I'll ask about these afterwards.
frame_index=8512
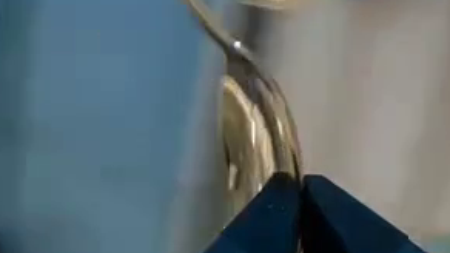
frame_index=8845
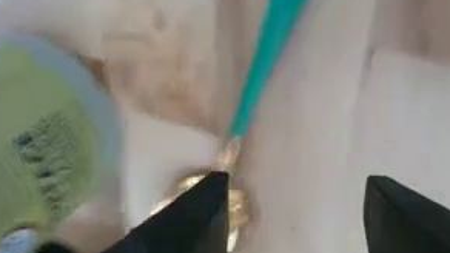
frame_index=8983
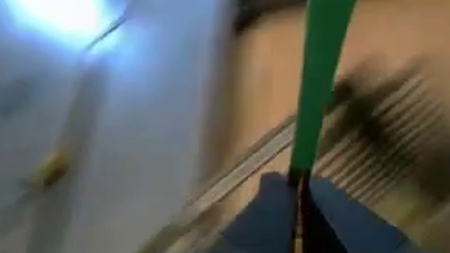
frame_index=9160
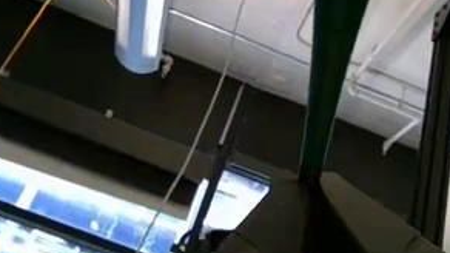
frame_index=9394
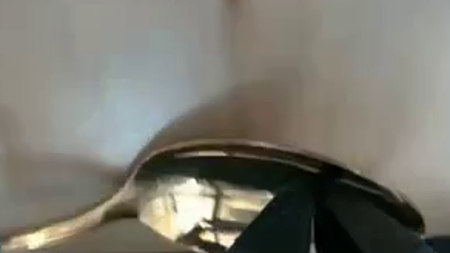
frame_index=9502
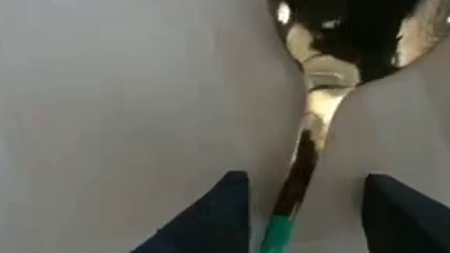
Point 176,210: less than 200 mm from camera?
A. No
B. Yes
B
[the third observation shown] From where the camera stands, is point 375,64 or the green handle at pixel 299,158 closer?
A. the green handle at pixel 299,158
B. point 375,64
A
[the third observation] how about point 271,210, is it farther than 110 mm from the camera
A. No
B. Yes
A
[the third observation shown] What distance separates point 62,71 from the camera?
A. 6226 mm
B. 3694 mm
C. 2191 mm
C
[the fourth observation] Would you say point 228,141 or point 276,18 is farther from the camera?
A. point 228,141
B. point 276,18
A
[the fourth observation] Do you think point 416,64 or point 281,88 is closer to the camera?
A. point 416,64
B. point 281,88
A
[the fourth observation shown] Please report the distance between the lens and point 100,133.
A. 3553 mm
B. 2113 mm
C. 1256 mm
A
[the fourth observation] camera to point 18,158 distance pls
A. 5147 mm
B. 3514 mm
B
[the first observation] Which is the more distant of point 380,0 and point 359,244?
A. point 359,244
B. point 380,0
B
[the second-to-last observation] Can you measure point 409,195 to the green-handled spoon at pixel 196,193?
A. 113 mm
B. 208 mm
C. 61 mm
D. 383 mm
C
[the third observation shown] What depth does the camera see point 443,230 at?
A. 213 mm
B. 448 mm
B
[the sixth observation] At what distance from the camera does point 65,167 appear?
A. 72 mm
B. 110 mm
B
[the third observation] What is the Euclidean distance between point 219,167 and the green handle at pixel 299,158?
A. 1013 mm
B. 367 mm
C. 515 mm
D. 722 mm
C
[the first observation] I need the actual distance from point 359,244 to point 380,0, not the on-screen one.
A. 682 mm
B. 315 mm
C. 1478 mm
B
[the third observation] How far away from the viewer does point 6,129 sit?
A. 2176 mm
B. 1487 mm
A
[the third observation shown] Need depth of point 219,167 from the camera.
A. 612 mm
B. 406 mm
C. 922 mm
A
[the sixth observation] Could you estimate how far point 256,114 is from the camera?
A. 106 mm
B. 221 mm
A
